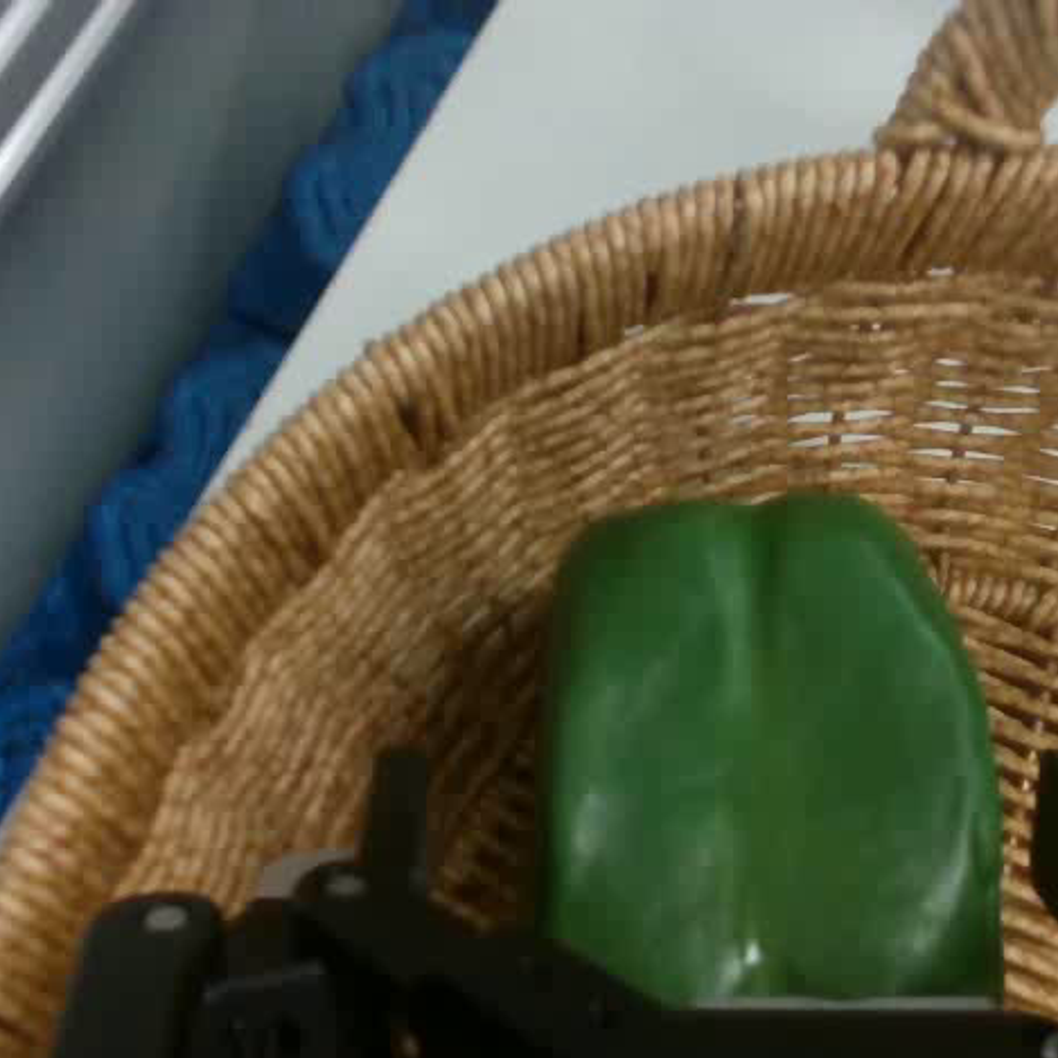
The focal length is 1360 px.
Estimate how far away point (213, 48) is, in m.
0.591
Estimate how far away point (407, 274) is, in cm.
29.8
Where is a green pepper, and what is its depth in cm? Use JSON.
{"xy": [770, 745], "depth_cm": 17.6}
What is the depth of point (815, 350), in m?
0.223
